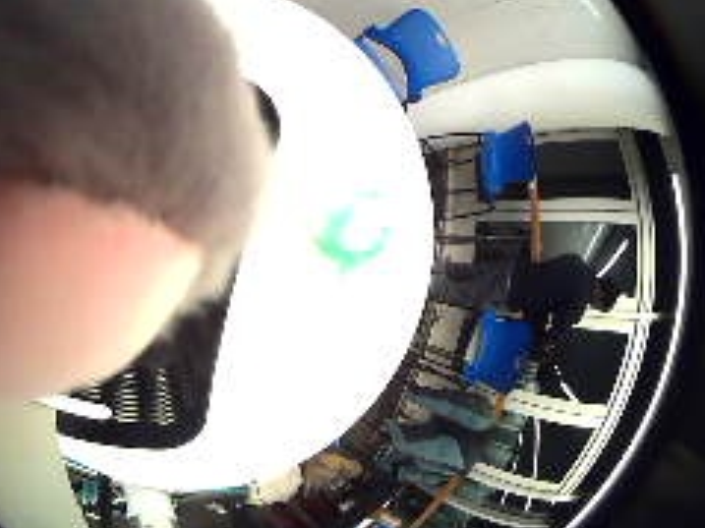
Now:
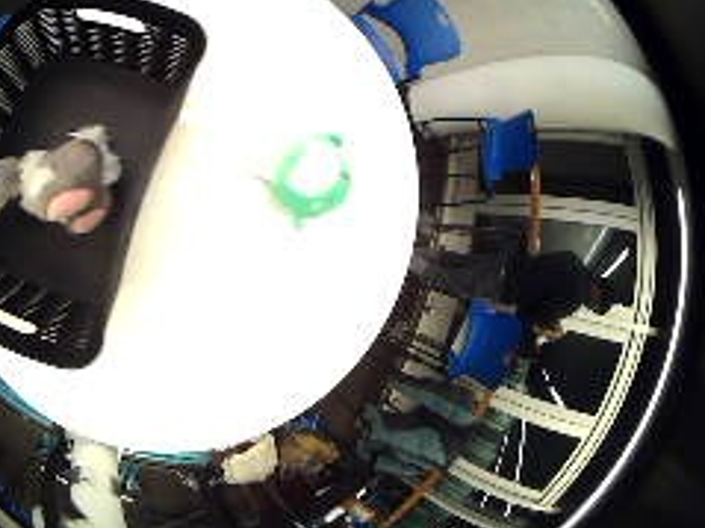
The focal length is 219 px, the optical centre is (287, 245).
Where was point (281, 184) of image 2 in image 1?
[332, 243]
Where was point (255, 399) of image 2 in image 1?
[301, 429]
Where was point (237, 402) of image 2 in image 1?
[286, 434]
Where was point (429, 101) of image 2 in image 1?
[428, 120]
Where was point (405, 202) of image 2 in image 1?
[423, 233]
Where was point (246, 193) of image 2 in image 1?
[294, 248]
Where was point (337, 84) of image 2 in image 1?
[363, 129]
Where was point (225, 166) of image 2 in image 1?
[275, 224]
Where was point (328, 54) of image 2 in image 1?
[354, 99]
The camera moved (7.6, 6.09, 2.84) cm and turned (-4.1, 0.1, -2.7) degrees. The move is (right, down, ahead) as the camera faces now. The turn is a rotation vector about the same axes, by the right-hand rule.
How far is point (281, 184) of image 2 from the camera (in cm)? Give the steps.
In image 1: (332, 243)
Lens distortion: small
With the camera's turn undone = (332, 243) rotated by (4.1, -0.1, 2.7) degrees = (332, 229)
Parallax in x = 332 - 281 = 51 px
Pixels from centre = 332 - 287 = 45 px
Depth = (focal length × move right - pixels from centre × move ahead) / parallax = (219 × 7.6 - 45 × 2.84) / 51 = (1664.4 - 127.8) / 51 = 1536.6 / 51 = 30.1 cm
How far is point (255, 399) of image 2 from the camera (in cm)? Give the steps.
In image 1: (301, 429)
Lens distortion: too large to triangulate
Estimated depth ≈ 38.4 cm
